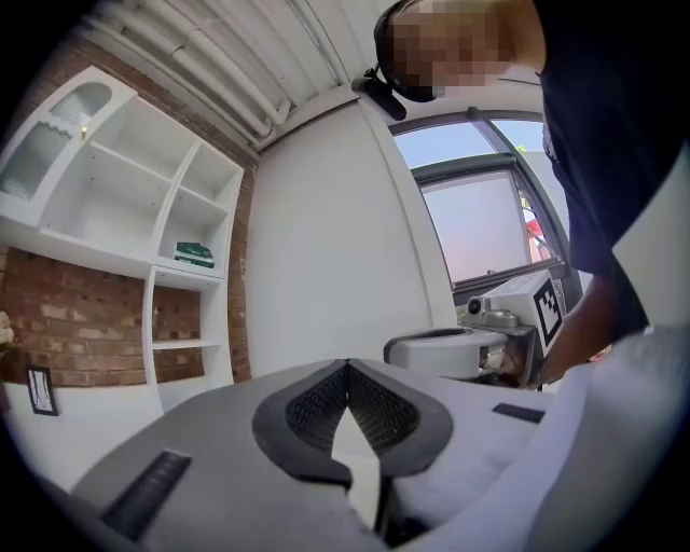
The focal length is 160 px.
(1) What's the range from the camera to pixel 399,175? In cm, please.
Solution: approx. 80.3 cm
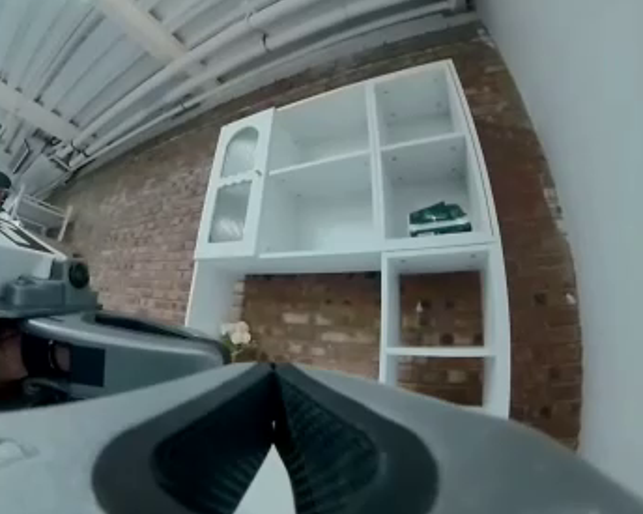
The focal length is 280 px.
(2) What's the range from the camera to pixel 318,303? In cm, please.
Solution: approx. 124.7 cm
